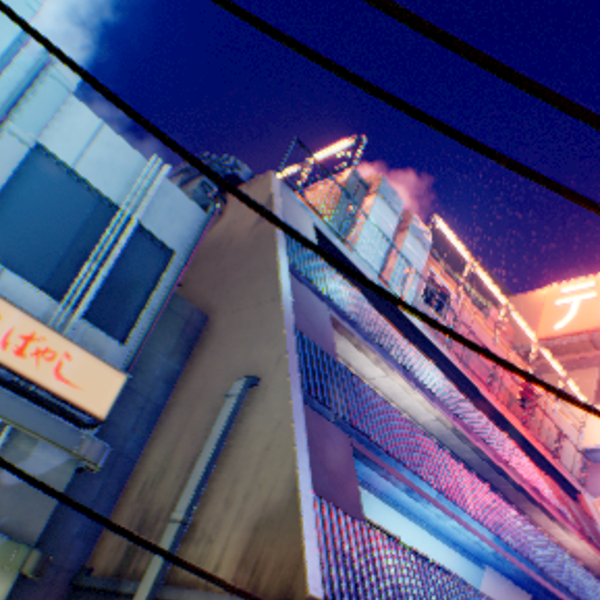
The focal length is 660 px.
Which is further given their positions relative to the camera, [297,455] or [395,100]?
[297,455]

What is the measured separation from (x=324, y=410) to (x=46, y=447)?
388 cm

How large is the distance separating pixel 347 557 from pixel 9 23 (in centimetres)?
740

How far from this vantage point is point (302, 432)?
9271 millimetres

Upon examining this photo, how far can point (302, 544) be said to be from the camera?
7.54 meters

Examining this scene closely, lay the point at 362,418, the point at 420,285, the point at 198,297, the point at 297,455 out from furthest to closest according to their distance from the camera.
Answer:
1. the point at 420,285
2. the point at 198,297
3. the point at 362,418
4. the point at 297,455

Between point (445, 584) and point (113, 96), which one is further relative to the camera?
point (445, 584)

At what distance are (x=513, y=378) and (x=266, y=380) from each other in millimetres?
13531

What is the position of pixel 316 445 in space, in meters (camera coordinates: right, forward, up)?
(0.26, 9.63, -2.14)

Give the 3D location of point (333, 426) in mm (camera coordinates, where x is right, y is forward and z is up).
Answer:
(551, 10479, -2026)

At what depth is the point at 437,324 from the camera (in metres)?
2.88

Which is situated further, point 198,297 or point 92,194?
point 198,297

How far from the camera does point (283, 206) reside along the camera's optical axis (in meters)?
15.7

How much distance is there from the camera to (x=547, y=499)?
18.0 m

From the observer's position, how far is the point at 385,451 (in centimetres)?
1121

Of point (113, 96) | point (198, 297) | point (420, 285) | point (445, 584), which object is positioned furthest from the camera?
point (420, 285)

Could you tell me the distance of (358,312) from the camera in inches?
589

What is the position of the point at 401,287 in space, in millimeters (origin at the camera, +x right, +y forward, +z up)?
(2900, 18670, 276)

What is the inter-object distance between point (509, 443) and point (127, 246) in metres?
13.0

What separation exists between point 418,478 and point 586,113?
10311mm

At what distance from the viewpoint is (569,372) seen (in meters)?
32.0

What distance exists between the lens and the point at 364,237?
18080 mm

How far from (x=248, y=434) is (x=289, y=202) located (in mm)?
7612
